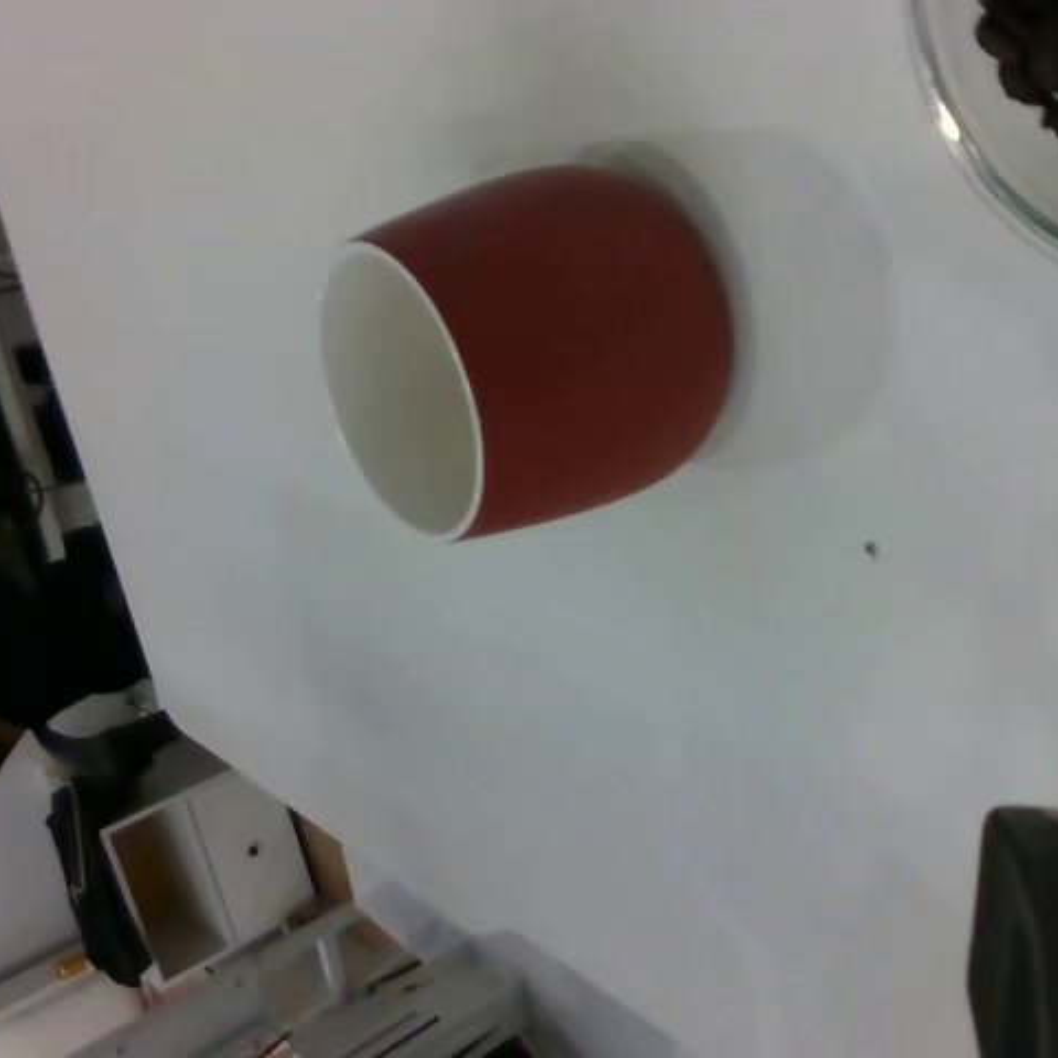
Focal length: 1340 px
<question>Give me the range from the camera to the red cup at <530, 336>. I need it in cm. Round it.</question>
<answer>32</answer>
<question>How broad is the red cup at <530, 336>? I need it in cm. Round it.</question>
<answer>11</answer>
